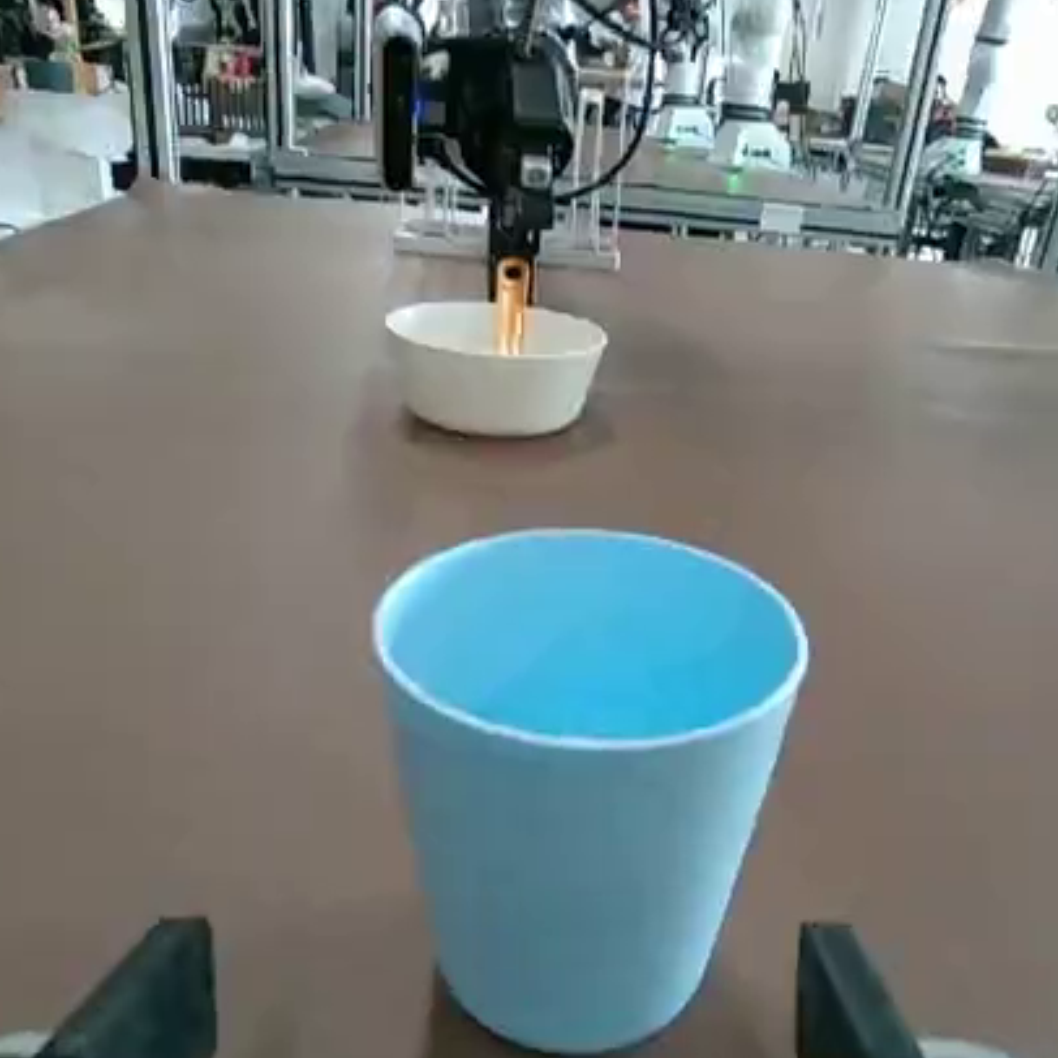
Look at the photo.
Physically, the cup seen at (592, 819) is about 10 centimeters in length.
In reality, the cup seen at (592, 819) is 7 centimeters wide.
